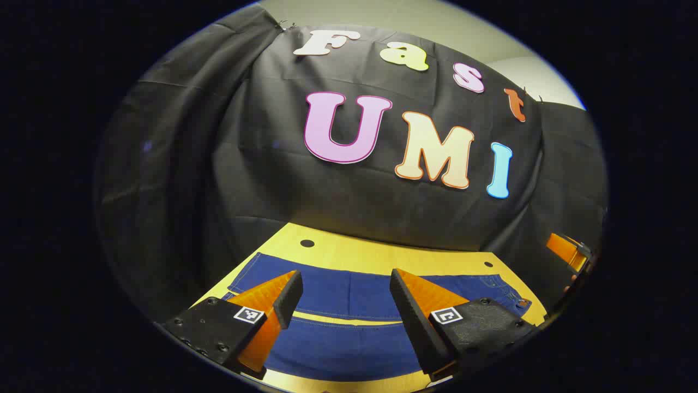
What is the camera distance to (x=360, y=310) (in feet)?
0.879

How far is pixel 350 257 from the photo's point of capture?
17.93 inches

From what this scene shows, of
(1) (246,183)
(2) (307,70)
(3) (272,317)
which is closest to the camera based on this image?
(3) (272,317)

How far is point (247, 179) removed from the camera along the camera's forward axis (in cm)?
57.7

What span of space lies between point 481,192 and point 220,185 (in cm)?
101.3

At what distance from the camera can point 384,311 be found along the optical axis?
0.887 feet

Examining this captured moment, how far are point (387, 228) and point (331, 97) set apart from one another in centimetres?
51.1

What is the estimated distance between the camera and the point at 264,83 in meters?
0.450

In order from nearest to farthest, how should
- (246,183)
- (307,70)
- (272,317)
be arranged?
(272,317), (307,70), (246,183)

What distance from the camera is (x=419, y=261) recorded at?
0.463m

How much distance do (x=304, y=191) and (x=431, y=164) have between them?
0.416 meters

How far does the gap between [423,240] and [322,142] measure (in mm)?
501

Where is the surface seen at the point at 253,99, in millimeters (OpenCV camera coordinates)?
(-347, -414, 466)

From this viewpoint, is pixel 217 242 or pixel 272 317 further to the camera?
pixel 217 242

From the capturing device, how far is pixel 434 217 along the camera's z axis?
52.7 centimetres

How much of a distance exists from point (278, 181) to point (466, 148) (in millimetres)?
647

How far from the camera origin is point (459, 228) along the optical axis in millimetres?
530

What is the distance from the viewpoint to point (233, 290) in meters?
0.245

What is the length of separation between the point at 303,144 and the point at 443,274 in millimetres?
608

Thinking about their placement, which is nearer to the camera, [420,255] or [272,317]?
[272,317]

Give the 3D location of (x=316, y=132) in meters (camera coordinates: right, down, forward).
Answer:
(-0.098, -0.231, 0.485)

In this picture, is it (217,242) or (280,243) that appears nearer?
(280,243)

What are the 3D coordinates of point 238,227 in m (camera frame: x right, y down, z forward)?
(-0.468, 0.135, 0.625)
